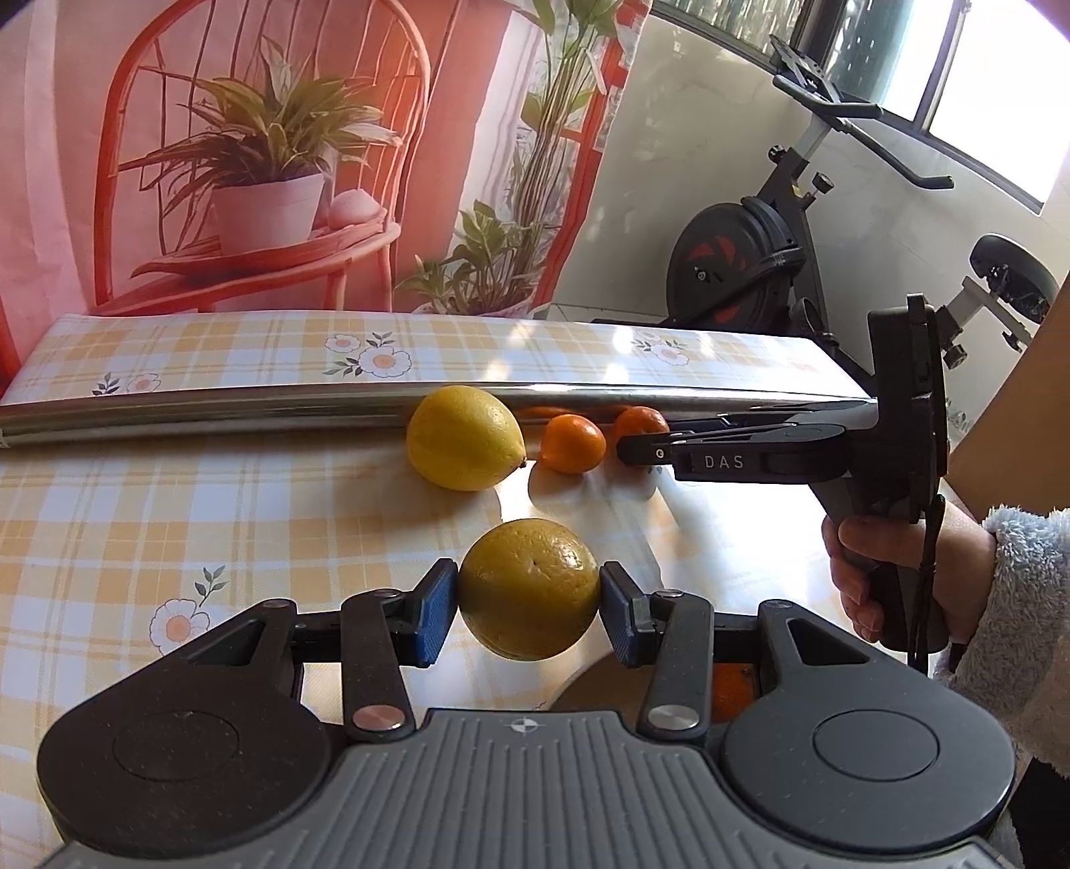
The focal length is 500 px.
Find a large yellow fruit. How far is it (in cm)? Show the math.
Position in the image: (462, 438)
Endpoints: (431, 393), (492, 485)
Size in pixels = √((492 − 431)² + (485 − 393)²) = 110 px
Physical size ≈ 5.6 cm
Depth = focal length × physical size ÷ size in pixels = 500 × 5.6 ÷ 110 = 25.5 cm
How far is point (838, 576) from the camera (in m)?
0.224
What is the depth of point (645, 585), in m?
0.261
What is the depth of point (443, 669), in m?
0.201
